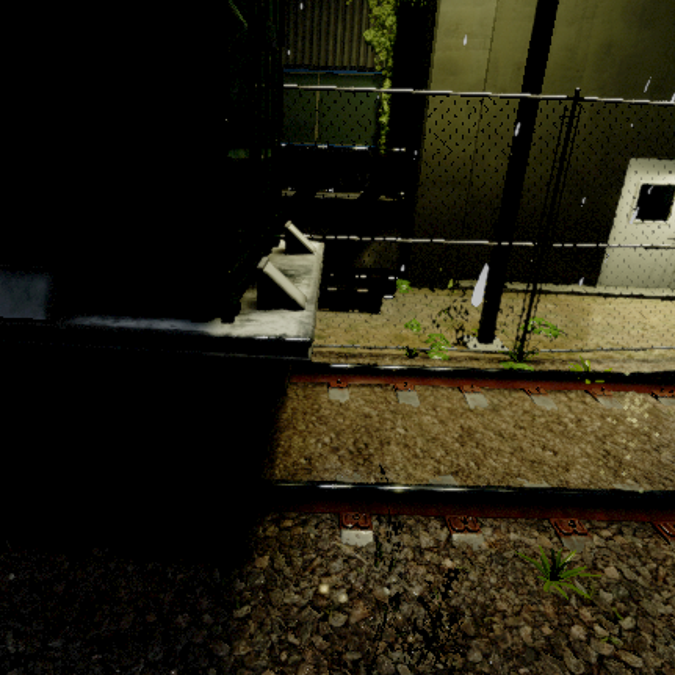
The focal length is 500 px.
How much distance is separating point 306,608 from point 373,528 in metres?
0.72

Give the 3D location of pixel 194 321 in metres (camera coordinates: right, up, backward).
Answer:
(-0.77, 0.08, -2.64)

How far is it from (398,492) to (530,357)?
3712 mm

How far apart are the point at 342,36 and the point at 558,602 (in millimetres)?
11080

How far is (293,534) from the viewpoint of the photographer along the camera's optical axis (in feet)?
10.4

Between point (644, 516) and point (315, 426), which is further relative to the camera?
point (315, 426)

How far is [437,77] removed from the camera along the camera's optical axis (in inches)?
356

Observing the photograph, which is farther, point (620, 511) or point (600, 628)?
point (620, 511)

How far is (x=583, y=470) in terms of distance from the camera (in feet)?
13.7

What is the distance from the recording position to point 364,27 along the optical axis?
10.7 meters

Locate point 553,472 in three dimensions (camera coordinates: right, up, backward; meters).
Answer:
(1.72, -1.09, -4.12)

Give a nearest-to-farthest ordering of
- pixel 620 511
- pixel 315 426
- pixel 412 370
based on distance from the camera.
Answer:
pixel 620 511 → pixel 315 426 → pixel 412 370

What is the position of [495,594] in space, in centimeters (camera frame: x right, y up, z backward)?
(91, -150, -294)

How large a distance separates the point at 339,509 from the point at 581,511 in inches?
66.5

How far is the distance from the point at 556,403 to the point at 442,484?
2396 millimetres

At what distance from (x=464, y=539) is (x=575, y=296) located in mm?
8308

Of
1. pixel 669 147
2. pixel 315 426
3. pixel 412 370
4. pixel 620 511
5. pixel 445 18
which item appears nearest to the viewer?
pixel 620 511

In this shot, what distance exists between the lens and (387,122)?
11149 mm

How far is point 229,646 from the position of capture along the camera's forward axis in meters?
2.51

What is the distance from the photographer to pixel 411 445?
435 cm

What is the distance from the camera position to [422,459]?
4.16 m

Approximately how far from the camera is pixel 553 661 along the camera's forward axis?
104 inches
